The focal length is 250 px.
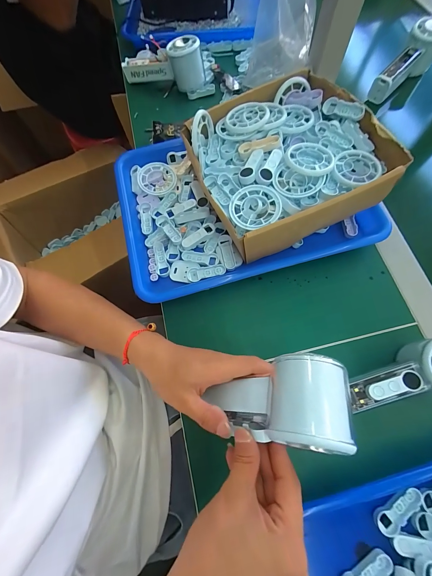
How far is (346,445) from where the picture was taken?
0.153m

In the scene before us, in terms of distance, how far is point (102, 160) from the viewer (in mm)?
707

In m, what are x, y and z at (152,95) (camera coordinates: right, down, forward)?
(-0.115, -0.351, 0.454)

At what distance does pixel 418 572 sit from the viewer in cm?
20.8

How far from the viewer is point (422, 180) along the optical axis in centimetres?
64.4

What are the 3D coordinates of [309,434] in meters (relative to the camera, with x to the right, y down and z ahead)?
(0.058, 0.090, 0.154)

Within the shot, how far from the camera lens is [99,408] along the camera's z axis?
267mm

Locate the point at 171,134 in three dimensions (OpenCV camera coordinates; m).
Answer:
(-0.070, -0.240, 0.391)

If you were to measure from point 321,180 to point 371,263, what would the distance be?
12.7cm

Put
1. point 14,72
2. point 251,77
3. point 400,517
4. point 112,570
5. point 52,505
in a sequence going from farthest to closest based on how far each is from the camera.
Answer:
point 14,72
point 251,77
point 112,570
point 400,517
point 52,505

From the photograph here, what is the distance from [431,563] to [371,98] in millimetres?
592

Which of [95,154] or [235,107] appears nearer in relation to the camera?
[235,107]

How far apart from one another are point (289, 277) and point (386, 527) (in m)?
0.262

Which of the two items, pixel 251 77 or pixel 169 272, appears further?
pixel 251 77

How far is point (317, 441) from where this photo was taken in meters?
0.152

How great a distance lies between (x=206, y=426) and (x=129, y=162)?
14.79 inches

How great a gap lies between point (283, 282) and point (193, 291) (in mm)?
119

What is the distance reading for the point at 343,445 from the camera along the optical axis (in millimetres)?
153

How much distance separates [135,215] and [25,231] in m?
0.538

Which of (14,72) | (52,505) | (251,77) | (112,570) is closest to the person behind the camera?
(52,505)

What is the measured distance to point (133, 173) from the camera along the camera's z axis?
38.9cm

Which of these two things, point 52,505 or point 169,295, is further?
point 169,295

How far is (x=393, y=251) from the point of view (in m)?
0.303
